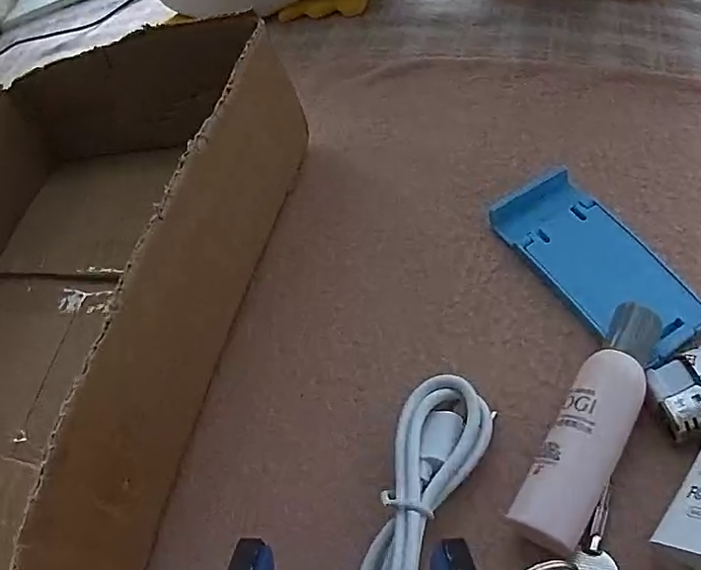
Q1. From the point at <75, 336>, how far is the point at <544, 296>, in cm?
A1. Estimated: 17.8 cm.

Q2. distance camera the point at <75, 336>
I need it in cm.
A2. The depth is 22.9 cm.

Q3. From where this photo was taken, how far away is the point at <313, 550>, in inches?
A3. Somewhere near 6.2 in.

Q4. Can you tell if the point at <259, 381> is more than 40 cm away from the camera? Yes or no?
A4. no

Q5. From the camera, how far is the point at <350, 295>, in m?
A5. 0.208 m, roughly.

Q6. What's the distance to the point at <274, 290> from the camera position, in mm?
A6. It's 218 mm away.

